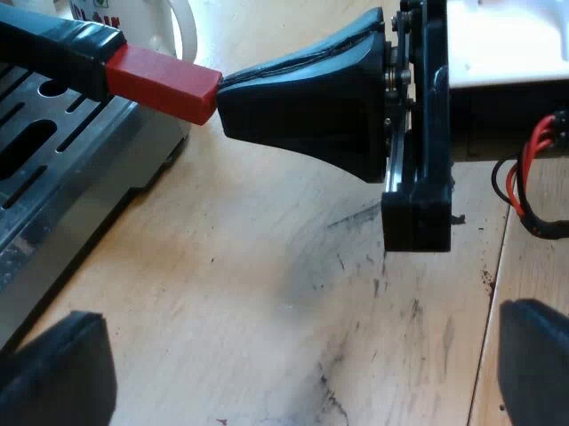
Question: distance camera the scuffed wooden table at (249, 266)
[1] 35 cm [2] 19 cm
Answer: 1

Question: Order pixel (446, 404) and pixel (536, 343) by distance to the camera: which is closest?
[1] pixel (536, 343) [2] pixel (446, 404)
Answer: 1

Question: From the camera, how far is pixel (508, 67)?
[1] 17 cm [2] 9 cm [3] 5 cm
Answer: 1

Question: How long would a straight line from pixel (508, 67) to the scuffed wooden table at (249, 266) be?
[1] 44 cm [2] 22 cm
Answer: 2

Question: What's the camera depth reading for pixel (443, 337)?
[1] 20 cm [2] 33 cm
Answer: 2

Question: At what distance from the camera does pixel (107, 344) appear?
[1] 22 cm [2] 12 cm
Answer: 2

